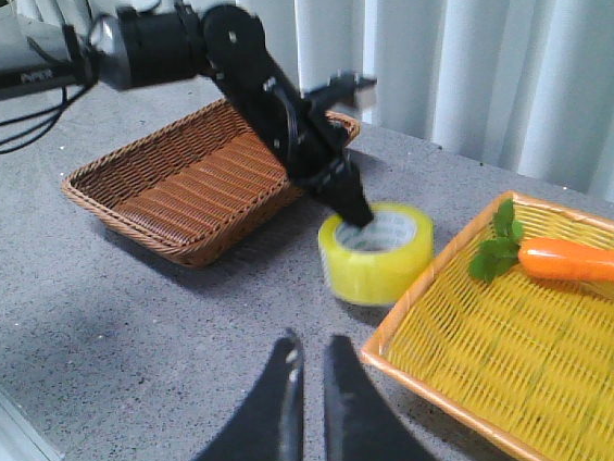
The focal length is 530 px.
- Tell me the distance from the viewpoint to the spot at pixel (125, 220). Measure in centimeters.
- 58.1 cm
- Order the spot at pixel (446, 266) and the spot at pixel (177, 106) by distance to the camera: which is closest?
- The spot at pixel (446, 266)
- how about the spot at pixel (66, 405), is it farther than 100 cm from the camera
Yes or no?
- No
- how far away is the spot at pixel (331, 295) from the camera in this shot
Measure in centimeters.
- 56.3 cm
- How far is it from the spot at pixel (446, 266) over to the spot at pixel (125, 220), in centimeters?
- 34.1 cm
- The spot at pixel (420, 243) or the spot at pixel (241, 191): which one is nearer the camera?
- The spot at pixel (420, 243)
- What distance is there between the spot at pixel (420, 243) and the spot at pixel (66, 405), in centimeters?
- 35.1 cm
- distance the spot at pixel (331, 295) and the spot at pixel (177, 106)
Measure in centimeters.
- 56.5 cm
